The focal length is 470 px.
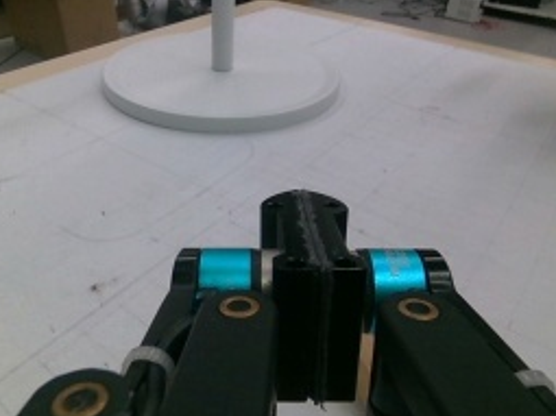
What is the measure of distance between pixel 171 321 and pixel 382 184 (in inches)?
9.73

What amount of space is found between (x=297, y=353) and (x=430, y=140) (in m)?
0.311

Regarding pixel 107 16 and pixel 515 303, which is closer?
pixel 515 303

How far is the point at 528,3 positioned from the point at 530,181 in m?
3.504

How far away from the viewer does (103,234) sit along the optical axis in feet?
0.801

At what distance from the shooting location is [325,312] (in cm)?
7.9

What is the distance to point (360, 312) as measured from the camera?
0.080m

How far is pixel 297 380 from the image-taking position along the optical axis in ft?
0.267

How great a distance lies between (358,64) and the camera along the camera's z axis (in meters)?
0.490

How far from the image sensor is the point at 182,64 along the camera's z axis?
17.11 inches

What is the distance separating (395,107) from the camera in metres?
0.408

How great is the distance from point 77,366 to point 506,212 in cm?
24.7

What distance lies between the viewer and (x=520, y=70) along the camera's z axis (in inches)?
19.93

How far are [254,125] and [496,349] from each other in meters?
0.296

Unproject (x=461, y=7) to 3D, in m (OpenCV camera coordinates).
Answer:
(1.194, -1.314, 3.145)

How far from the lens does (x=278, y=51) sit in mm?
482

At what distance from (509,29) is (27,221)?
3403 mm

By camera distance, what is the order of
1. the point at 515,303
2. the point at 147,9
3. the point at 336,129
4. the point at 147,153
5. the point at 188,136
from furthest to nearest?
1. the point at 147,9
2. the point at 336,129
3. the point at 188,136
4. the point at 147,153
5. the point at 515,303

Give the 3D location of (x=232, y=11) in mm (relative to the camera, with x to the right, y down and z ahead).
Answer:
(-39, -165, 393)

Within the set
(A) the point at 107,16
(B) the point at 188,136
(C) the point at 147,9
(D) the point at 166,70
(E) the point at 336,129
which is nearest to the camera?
(B) the point at 188,136

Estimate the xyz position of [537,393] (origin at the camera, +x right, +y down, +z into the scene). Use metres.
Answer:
(0.033, 0.024, 0.062)

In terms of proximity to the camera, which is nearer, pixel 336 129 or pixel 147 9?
pixel 336 129

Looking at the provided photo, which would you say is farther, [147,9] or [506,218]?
[147,9]
